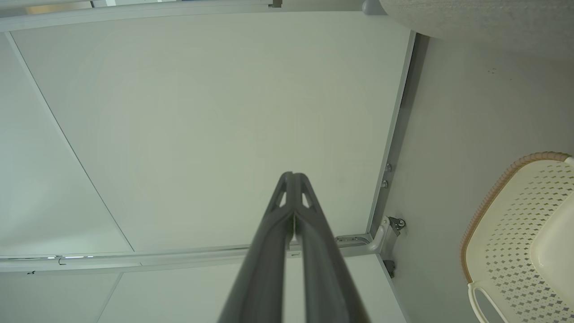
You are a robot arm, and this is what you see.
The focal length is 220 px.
- Which of the surface at (380, 131) and the surface at (232, 247) is at the front, depth-wise?
- The surface at (380, 131).
- I'd like the distance from the camera to the surface at (486, 188). (Unit: centimeters)
- 52.2 cm.
- The surface at (386, 157) — depth? (Unit: centimeters)
- 87.9 cm.
- What depth would a depth sensor at the camera report for the surface at (51, 312)? (Unit: centimeters)
- 81.8 cm.
- Which one is more distant from the lens: the surface at (381, 258) or the surface at (197, 150)?
- The surface at (381, 258).
